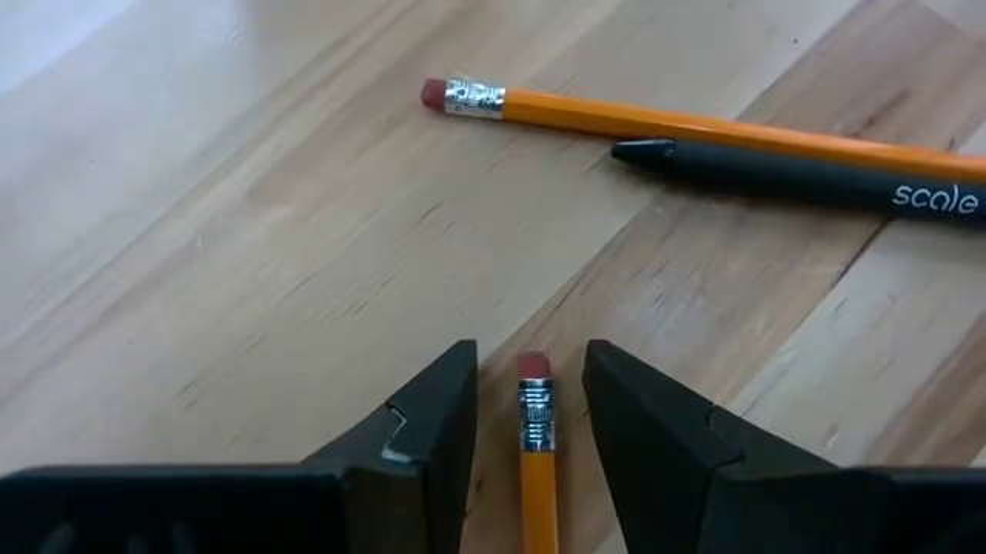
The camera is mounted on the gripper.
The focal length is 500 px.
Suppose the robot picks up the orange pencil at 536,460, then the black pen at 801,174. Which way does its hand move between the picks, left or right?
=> Right
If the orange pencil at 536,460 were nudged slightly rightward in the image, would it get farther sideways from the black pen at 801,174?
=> No
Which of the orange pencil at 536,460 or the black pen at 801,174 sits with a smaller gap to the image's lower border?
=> The orange pencil
